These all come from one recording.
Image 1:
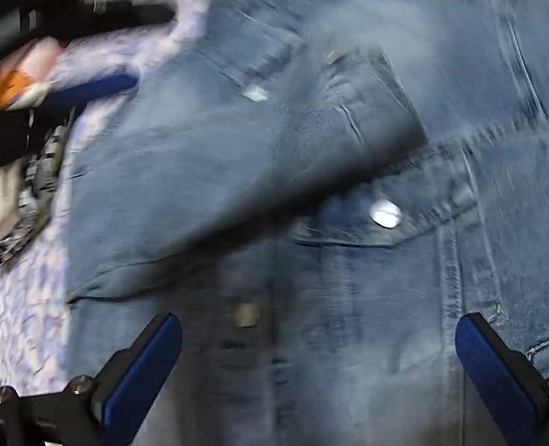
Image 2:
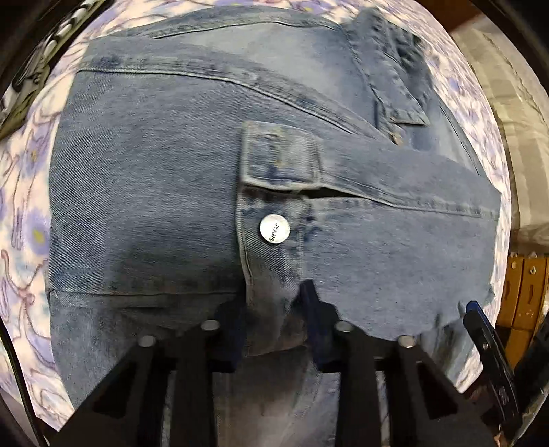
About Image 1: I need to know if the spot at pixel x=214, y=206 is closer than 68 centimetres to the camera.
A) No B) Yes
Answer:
B
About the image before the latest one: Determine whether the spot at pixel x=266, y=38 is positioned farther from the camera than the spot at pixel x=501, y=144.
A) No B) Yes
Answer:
B
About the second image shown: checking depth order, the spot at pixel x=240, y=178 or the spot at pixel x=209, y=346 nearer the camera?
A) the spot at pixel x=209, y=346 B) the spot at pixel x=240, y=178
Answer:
A
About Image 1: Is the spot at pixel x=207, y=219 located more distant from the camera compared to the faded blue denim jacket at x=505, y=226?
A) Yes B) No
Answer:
A
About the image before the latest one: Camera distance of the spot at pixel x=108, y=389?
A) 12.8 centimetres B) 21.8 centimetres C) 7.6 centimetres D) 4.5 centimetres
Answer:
C
